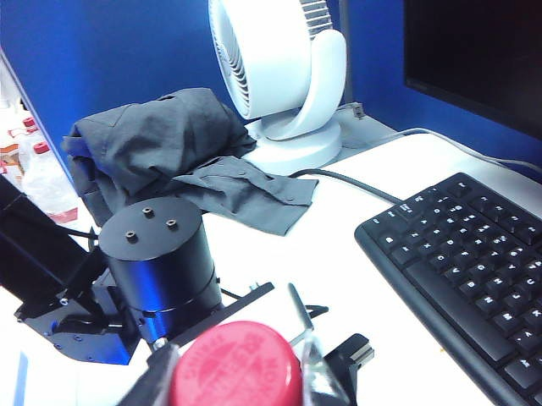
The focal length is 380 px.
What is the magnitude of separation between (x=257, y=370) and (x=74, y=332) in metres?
0.221

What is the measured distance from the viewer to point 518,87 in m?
0.304

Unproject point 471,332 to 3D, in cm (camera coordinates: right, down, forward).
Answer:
(15.5, 10.4, 30.6)

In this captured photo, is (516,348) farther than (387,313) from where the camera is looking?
No

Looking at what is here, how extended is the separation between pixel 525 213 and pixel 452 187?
0.248ft

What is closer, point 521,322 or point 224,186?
point 521,322

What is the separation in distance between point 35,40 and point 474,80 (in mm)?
600

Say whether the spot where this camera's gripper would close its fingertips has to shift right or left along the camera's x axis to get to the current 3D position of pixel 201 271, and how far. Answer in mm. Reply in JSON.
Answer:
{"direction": "left", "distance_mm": 37}

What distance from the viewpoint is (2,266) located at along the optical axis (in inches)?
9.54

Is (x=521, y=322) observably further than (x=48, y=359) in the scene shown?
No

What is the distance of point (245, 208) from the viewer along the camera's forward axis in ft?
1.641

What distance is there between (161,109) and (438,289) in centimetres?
40.8

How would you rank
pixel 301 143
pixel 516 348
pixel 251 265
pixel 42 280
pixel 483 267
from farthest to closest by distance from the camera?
pixel 301 143
pixel 251 265
pixel 483 267
pixel 516 348
pixel 42 280

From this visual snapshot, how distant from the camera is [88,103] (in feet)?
2.120

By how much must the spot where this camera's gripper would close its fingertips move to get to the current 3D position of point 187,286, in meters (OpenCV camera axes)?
(-0.044, 0.014, 0.136)

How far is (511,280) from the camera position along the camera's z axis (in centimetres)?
32.8

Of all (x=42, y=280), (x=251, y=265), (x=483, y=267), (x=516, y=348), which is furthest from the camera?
(x=251, y=265)

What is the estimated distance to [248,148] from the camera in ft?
2.082

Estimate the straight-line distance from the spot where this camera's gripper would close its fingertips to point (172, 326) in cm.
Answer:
15.9

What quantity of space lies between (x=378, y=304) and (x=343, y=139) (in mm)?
395

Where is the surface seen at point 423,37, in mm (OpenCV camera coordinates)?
(142, -159, 375)

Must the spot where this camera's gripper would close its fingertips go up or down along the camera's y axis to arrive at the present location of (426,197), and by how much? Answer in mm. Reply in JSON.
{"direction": "up", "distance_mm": 42}

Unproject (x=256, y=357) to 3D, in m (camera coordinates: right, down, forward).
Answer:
(-0.004, 0.035, 0.087)

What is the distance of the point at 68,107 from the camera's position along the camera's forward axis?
0.639m

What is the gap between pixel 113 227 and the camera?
238 mm

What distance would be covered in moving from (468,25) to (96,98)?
0.564 metres

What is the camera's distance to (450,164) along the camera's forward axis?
519mm
